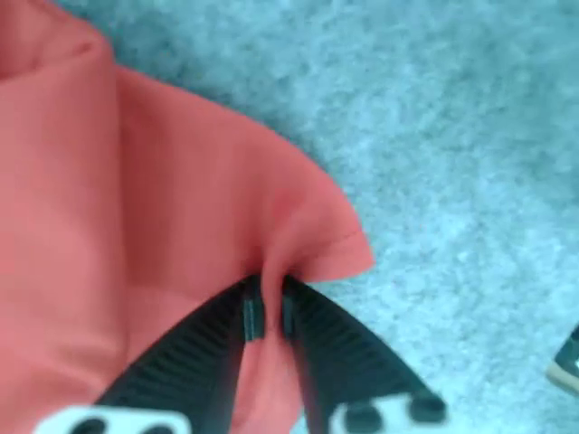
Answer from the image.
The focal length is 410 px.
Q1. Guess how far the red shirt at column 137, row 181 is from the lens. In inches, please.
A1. 3.9 inches

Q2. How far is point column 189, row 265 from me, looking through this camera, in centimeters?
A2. 11.4 centimeters

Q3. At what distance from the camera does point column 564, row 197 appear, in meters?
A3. 0.109 meters

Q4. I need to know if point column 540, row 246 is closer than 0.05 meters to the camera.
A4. nope

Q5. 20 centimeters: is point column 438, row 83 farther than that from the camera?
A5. nope

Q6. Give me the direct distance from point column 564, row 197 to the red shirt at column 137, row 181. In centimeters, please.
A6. 11.1 centimeters

